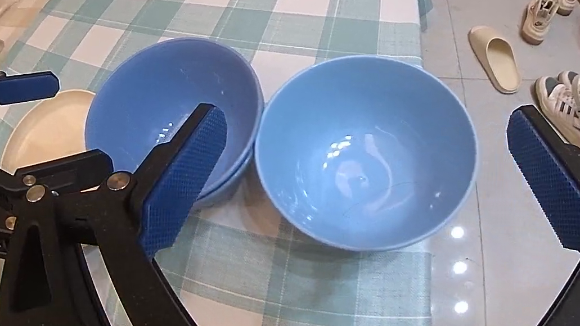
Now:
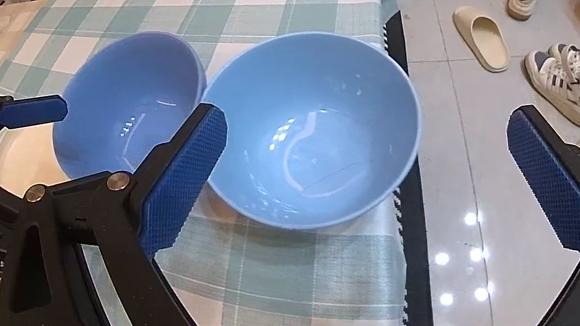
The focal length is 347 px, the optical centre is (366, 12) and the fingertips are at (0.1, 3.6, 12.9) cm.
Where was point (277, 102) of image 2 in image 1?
[329, 121]
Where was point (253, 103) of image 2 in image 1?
[306, 121]
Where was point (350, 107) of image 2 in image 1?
[403, 131]
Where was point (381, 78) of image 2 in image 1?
[437, 108]
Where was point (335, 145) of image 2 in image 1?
[384, 167]
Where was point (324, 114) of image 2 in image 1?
[375, 136]
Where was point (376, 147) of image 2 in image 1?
[424, 172]
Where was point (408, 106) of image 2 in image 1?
[465, 138]
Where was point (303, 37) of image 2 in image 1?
[360, 60]
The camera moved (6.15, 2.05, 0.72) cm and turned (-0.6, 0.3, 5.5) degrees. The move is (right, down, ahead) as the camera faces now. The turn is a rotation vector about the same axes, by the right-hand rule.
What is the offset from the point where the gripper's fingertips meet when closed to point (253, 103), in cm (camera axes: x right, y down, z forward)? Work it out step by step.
Match in image 1: (306, 121)
Lens distortion: too large to triangulate
Depth by eye ≈ 31.8 cm
Right of the camera ≈ -11.1 cm
Down from the camera ≈ 8.8 cm
Offset = (right, down, depth) − fingertips = (-11.1, 8.8, 31.8) − (0.1, 3.6, 12.9) = (-11.2, 5.2, 18.9) cm
Between the fingers? no
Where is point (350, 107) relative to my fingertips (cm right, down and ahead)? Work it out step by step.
Match in image 1: (403, 131)
Lens distortion: small
With the camera's turn undone = (403, 131) rotated by (0.6, -0.3, -5.5) degrees = (412, 123)
Parallax in x = 412 − 350 = 62 px
Pixels from centre = 412 − 366 = 46 px
Depth = (focal length × move right − pixels from centre × move ahead) / parallax = (347 × 6.15 − 46 × 0.72) / 62 = (2134.05 − 33.12) / 62 = 2100.93 / 62 = 33.9 cm
Right of the camera ≈ -1.6 cm
Down from the camera ≈ 9.5 cm
Offset = (right, down, depth) − fingertips = (-1.6, 9.5, 33.9) − (0.1, 3.6, 12.9) = (-1.7, 5.9, 21.0) cm
Between the fingers? no
